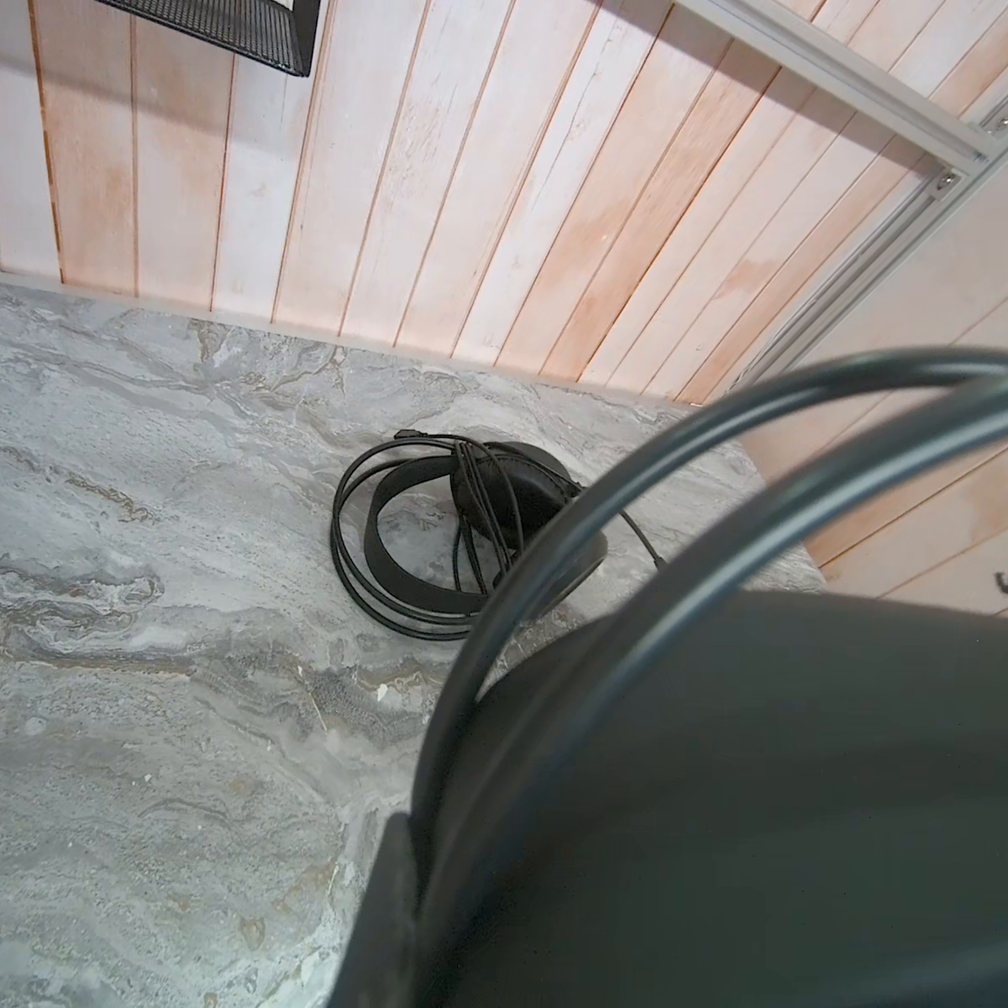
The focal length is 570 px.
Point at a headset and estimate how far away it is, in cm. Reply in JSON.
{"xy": [513, 485], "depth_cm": 47.3}
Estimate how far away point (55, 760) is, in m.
0.327
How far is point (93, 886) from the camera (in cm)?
30.3
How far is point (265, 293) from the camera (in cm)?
61.2
